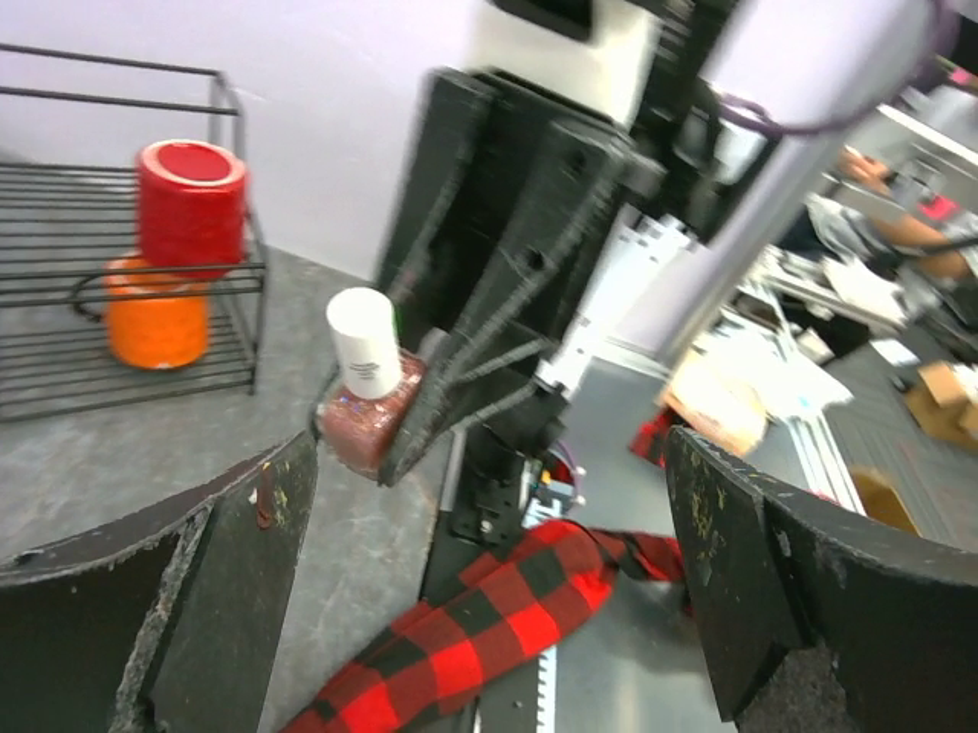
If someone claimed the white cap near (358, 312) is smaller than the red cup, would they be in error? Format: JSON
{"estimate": "no"}
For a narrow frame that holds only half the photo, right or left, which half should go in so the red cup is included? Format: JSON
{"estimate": "left"}
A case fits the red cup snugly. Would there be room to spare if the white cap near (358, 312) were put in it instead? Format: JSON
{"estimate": "yes"}
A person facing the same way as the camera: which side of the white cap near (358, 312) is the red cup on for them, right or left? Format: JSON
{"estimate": "left"}
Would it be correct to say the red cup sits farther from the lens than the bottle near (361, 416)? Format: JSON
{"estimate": "yes"}
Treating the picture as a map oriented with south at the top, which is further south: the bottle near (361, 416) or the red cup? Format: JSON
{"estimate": "the red cup"}
